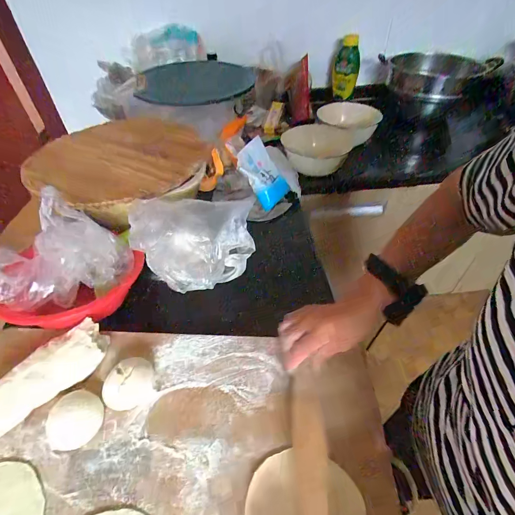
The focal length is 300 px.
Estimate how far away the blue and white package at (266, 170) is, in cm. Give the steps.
Endpoints: (244, 146), (279, 202)
True size ≈ 16.6 cm
Size in pixels = √((279 - 244)² + (202 - 146)²) = 66 px
Depth = focal length × true size / size in pixels = 300 × 16.6 / 66 = 75.5 cm
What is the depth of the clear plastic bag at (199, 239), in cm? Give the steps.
Endpoints: (129, 243), (254, 243)
True size ≈ 21.7 cm
Size in pixels = 254 - 129 = 125 px
Depth = focal length × true size / size in pixels = 300 × 21.7 / 125 = 52.1 cm
